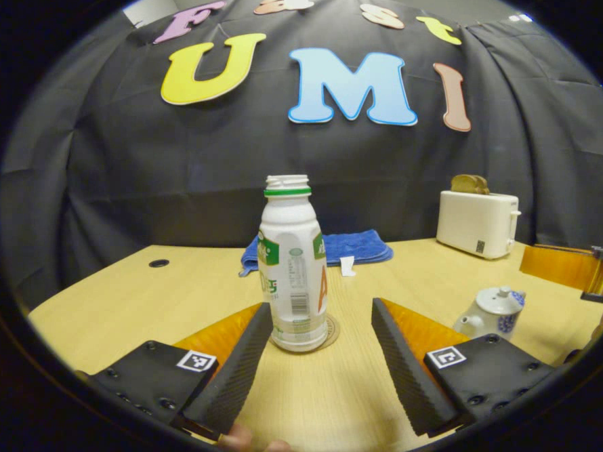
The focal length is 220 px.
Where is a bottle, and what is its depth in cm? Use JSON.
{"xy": [293, 259], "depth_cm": 16.2}
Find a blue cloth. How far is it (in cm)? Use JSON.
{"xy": [362, 244], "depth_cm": 50.5}
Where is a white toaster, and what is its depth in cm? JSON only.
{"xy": [476, 226], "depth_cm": 41.6}
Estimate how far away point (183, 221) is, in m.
0.558
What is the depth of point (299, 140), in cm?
54.7
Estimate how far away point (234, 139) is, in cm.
53.7
